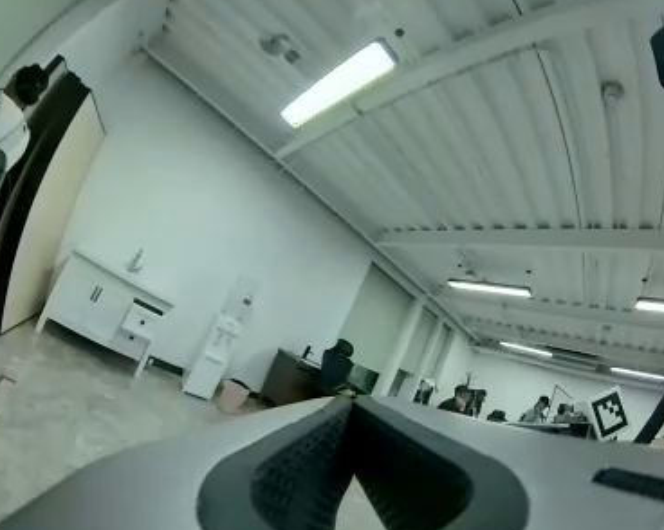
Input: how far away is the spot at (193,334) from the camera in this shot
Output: 2.93 meters
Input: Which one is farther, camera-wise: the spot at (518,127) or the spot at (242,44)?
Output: the spot at (242,44)
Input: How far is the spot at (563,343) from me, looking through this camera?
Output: 4.18 meters
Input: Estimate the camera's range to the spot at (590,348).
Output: 3.77 meters
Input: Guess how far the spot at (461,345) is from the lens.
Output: 5.67 meters
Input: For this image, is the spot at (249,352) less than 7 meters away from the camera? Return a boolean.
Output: true
